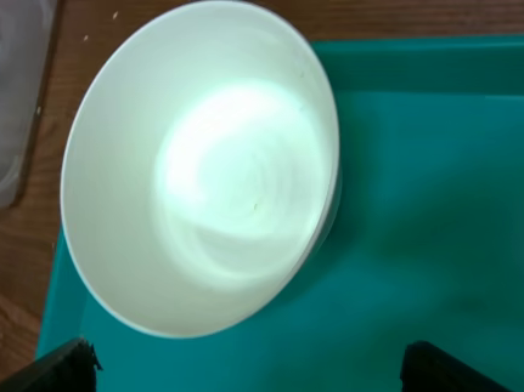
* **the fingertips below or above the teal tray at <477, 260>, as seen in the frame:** below
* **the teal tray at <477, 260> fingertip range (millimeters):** 92
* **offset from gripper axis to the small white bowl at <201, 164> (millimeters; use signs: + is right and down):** -22, -18
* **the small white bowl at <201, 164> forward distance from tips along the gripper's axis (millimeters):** 101
